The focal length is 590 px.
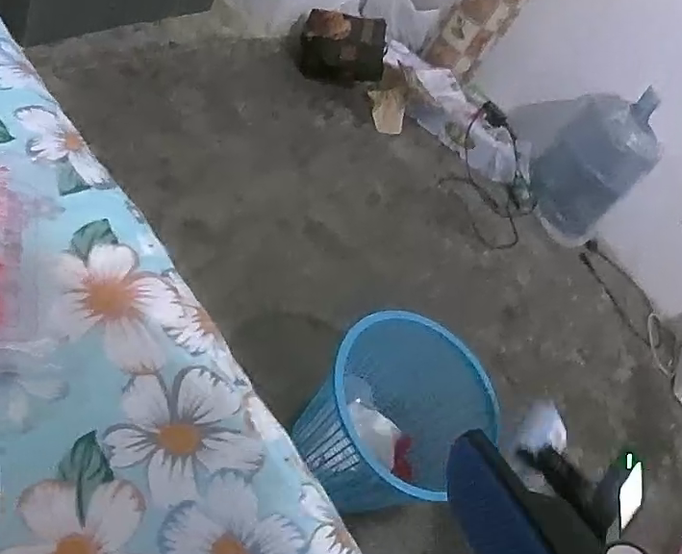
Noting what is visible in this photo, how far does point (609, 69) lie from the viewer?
1506 millimetres

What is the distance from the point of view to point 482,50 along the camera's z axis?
1.614 metres

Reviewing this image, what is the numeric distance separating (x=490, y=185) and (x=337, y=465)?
1078 millimetres

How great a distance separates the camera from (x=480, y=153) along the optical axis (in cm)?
154.9

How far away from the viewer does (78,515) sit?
0.195 m

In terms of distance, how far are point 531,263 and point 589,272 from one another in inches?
10.77

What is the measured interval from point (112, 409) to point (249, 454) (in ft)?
0.210

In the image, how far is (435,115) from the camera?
1.532 m

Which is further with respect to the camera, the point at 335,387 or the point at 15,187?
the point at 335,387

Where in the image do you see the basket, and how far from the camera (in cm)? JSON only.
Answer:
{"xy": [398, 411], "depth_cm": 86.7}

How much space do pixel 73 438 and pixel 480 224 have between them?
4.301 feet

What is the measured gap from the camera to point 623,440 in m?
1.254

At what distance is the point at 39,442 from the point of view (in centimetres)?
20.3

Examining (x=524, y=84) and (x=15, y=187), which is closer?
(x=15, y=187)

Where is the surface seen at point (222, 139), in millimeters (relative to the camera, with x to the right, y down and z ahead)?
(-233, -278, 1148)

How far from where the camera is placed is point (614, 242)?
5.647ft

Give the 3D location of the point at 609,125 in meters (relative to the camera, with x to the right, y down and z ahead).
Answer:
(0.730, -0.393, 1.423)

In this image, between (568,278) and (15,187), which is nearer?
(15,187)
